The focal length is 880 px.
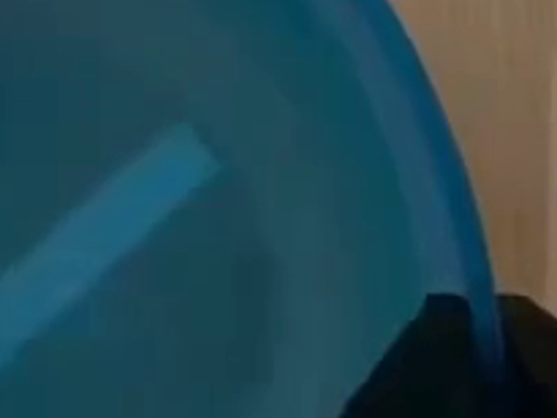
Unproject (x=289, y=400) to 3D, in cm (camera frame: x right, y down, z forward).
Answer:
(0.2, 3.1, 14.7)

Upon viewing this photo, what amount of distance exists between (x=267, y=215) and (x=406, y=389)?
68 millimetres

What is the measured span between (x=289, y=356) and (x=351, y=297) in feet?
0.056

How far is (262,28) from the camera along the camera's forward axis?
129 millimetres

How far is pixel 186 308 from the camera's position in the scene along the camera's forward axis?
0.153m

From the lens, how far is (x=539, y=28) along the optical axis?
0.657 feet

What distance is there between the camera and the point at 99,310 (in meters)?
0.158

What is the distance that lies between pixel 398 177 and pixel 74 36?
0.056 meters

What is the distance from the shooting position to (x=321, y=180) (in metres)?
0.135

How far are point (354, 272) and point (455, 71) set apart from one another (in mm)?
84

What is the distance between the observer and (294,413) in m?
0.146

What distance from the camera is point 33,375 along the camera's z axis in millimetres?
160

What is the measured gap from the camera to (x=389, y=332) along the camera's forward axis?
0.132 m

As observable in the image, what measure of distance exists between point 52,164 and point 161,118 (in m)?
0.022

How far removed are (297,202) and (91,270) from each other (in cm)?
4.1

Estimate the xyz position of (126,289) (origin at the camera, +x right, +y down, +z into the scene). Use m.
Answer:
(-0.025, 0.014, 0.156)

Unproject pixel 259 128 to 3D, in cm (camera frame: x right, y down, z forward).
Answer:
(-0.2, -1.2, 13.8)

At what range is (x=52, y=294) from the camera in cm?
15.9
